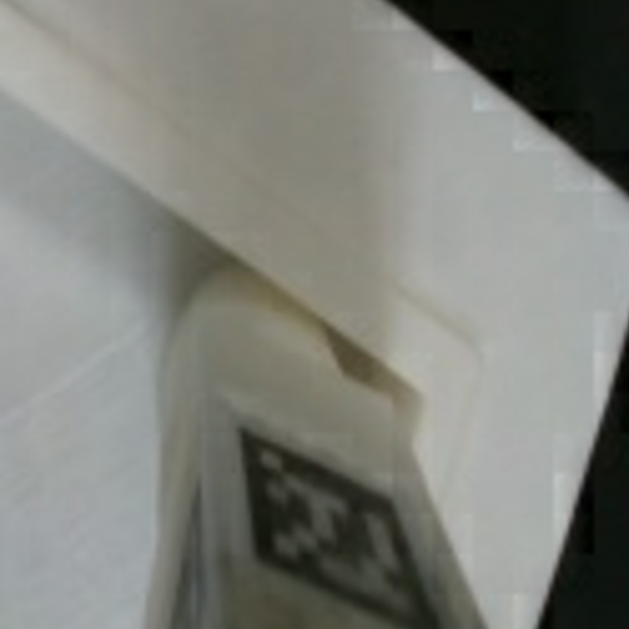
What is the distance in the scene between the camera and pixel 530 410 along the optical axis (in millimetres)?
128

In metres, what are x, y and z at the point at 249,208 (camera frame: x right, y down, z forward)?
(-0.009, -0.009, 0.115)

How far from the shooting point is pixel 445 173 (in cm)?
11.9

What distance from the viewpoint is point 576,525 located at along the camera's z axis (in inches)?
6.45

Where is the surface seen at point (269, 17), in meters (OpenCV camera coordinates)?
(-0.006, -0.023, 0.111)

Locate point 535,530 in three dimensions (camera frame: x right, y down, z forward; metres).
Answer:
(0.035, 0.020, 0.131)

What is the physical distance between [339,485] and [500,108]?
44mm

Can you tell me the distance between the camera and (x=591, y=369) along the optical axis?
0.422ft

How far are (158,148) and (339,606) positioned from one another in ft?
0.170

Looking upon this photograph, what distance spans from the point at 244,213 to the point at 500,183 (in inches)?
1.50

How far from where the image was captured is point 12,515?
142 mm

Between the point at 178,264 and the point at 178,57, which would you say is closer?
the point at 178,57

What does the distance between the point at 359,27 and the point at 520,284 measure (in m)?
0.034

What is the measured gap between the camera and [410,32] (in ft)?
0.378

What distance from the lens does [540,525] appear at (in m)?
0.131

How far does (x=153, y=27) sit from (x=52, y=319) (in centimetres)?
4.4

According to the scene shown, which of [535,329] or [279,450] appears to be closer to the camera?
[279,450]

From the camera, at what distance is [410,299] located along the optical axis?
12.1 centimetres

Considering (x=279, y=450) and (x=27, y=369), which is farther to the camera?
(x=27, y=369)

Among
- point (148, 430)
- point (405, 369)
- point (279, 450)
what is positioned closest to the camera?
point (279, 450)

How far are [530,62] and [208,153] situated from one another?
6.5 cm

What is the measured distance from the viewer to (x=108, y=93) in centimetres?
10.9

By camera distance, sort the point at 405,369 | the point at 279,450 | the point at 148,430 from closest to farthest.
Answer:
the point at 279,450 < the point at 405,369 < the point at 148,430
